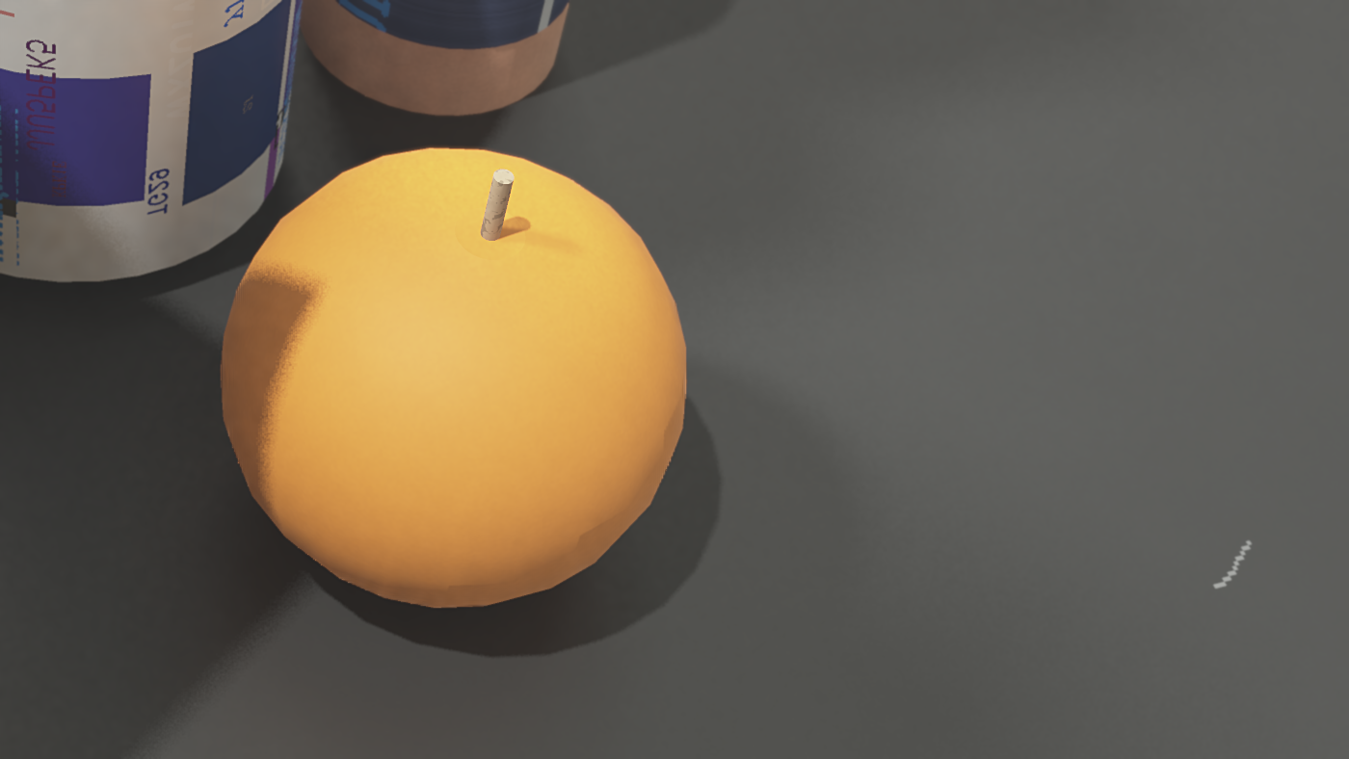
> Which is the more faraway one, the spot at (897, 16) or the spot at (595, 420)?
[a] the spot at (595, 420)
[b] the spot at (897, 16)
[b] the spot at (897, 16)
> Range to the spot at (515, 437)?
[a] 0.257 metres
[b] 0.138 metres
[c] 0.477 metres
[a] 0.257 metres
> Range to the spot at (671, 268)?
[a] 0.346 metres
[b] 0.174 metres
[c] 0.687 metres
[a] 0.346 metres
